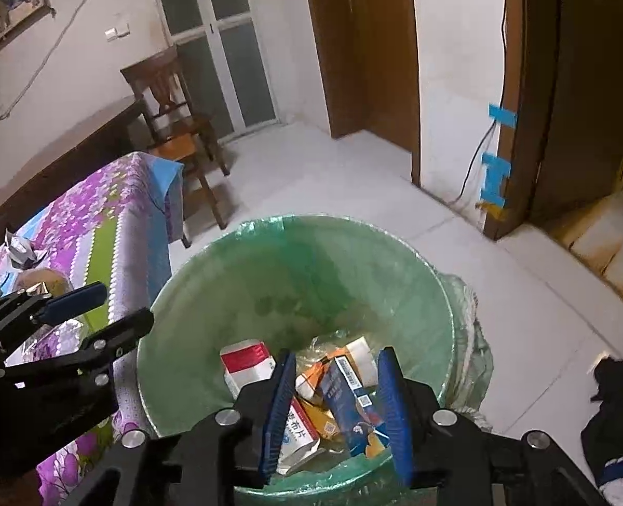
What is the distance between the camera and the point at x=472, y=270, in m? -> 1.083 m
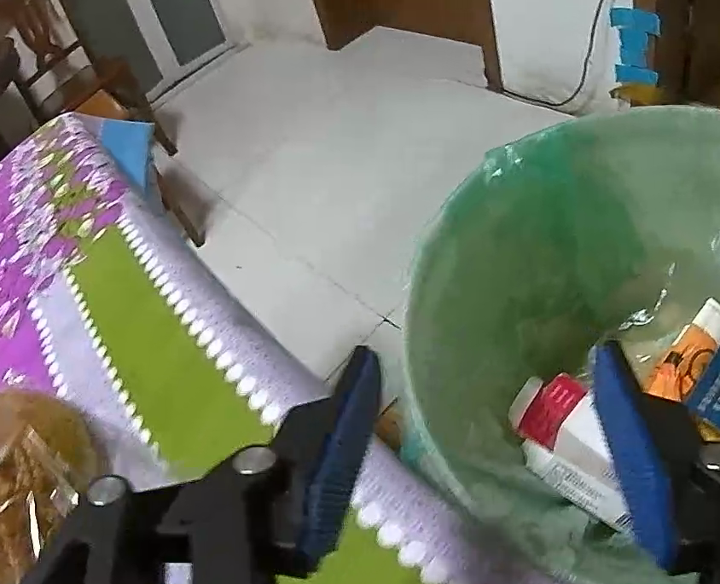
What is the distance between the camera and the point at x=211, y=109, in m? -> 1.993 m
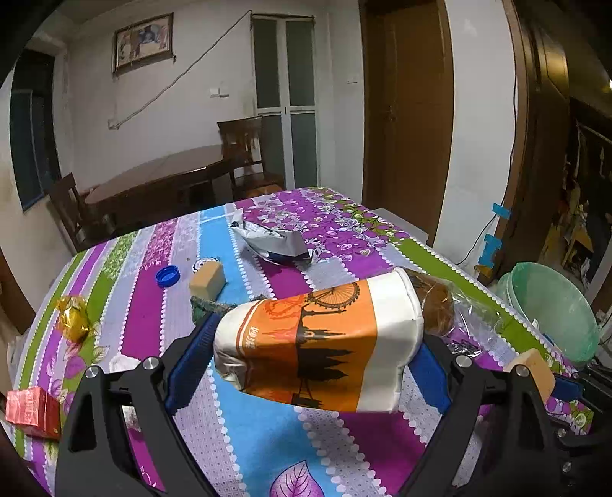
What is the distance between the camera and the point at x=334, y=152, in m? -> 2.391 m
